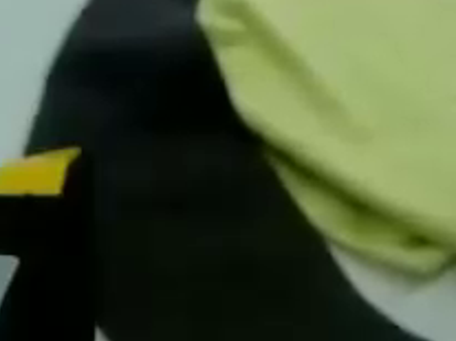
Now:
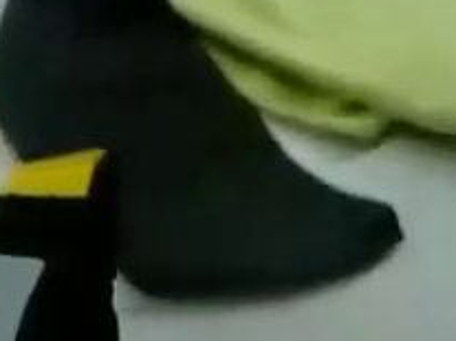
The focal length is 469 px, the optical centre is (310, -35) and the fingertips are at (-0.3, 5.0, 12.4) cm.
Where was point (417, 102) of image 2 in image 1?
out of view
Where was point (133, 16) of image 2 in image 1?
[192, 117]
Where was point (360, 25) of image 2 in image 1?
[429, 137]
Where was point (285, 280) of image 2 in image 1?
out of view
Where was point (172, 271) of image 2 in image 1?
out of view
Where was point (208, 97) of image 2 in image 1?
[269, 211]
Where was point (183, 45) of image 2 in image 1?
[247, 156]
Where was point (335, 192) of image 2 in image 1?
[395, 332]
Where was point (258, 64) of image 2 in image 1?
[324, 184]
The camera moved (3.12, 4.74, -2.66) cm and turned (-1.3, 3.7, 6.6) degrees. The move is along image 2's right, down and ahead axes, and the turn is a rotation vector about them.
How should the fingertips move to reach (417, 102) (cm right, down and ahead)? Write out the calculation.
Match in image 1: out of view, so can't triangulate
Depth: about 21.4 cm
Right of the camera: about 5.1 cm
Down from the camera: about 6.6 cm
Offset = (right, down, depth) - fingertips = (5.1, 6.6, 21.4) - (-0.3, 5.0, 12.4) = (5.4, 1.6, 9.0) cm
Between the fingers? no
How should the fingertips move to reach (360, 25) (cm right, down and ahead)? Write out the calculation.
Match in image 1: (429, 137)
Lens distortion: too large to triangulate
Depth: about 27.3 cm
Right of the camera = (x - centre x) * depth / focal length = (360 - 310) * 27.3 / 469 = 2.9 cm
Down from the camera = (y - centre y) * depth / focal length = (25 - (-35)) * 27.3 / 469 = 3.5 cm
Offset = (right, down, depth) - fingertips = (2.9, 3.5, 27.3) - (-0.3, 5.0, 12.4) = (3.2, -1.5, 14.9) cm
Between the fingers? no
